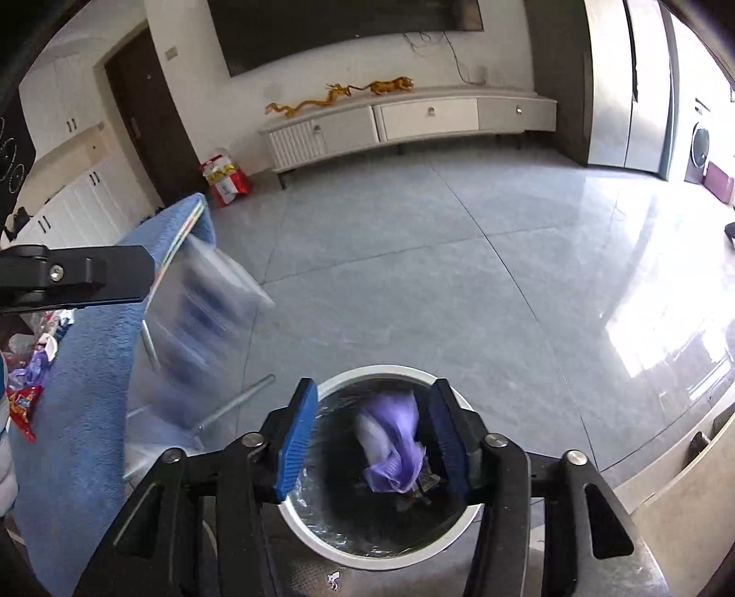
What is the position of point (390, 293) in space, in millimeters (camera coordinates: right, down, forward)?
(47, -56, 794)

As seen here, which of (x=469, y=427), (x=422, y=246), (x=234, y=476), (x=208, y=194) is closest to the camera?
(x=234, y=476)

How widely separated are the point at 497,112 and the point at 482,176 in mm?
541

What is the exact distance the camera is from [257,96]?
126.3cm

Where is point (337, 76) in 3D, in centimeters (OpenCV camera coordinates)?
(-21.0, -139.8, 123.7)

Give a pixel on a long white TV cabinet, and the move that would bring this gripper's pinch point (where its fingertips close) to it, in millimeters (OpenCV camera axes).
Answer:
[409, 122], offset (196, -1080, 1165)

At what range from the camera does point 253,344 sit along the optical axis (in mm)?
769

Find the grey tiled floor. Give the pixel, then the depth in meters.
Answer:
(414, 276), 0.819 meters

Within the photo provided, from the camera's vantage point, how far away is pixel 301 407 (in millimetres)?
94

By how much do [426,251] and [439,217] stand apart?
0.215 m

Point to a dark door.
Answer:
(147, 124)

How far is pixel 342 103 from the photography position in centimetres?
125.5

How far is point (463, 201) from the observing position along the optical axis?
1.057m

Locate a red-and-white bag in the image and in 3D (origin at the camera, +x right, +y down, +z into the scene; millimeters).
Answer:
[224,177], at (-934, -851, 1459)

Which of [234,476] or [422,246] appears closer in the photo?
[234,476]

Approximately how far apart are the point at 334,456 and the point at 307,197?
130.8 cm

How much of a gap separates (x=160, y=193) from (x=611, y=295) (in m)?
3.515

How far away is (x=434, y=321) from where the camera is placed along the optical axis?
69.7 centimetres

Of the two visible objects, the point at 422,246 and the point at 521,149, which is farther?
the point at 521,149

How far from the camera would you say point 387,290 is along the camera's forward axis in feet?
2.630

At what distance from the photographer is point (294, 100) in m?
1.324
